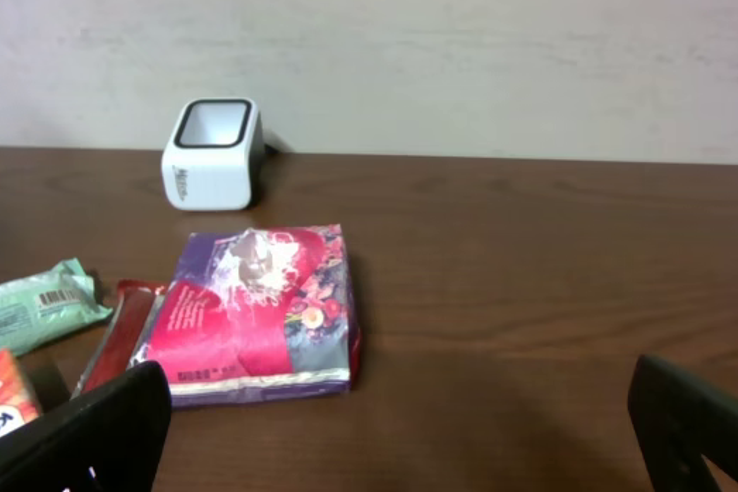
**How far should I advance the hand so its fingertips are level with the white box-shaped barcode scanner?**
around 36.8 cm

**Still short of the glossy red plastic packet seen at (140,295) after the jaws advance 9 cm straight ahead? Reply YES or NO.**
YES

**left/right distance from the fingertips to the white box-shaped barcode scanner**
left by 17.8 cm

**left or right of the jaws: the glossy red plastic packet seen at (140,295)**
left

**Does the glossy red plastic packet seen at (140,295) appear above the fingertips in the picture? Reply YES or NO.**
YES

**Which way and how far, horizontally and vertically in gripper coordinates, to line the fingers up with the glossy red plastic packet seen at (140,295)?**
left by 18.4 cm; down by 10.5 cm

